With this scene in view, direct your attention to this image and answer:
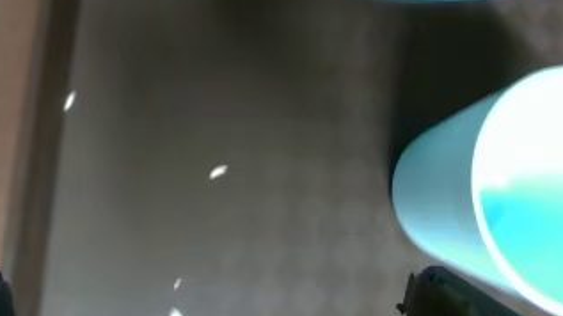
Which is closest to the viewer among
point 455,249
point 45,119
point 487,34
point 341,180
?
point 455,249

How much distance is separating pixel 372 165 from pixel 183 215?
3.36 inches

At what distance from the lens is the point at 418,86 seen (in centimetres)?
27.1

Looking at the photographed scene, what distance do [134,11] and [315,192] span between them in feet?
0.365

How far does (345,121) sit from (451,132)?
0.061 m

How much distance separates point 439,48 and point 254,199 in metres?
0.112

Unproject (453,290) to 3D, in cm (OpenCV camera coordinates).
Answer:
(2.3, 1.8, 8.6)

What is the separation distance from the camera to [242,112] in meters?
0.250

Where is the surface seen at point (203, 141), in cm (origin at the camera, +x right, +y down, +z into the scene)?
(-3.4, -0.7, 24.5)

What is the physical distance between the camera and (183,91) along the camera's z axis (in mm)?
245

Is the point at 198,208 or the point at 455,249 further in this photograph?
the point at 198,208

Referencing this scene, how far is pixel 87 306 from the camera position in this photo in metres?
0.230

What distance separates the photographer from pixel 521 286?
180 mm

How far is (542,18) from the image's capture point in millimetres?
290

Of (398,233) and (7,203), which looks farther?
(398,233)

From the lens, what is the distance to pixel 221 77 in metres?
0.249

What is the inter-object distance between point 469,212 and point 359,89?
3.78 inches

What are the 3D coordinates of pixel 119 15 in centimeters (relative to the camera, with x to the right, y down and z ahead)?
(-7.0, -6.2, 24.0)

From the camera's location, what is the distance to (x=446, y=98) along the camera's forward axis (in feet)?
0.899

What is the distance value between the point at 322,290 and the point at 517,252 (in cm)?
7.8

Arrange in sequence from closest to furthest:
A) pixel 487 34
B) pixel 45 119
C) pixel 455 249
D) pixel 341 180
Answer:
pixel 455 249
pixel 45 119
pixel 341 180
pixel 487 34

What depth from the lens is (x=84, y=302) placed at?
0.230 m

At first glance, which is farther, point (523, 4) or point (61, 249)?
point (523, 4)
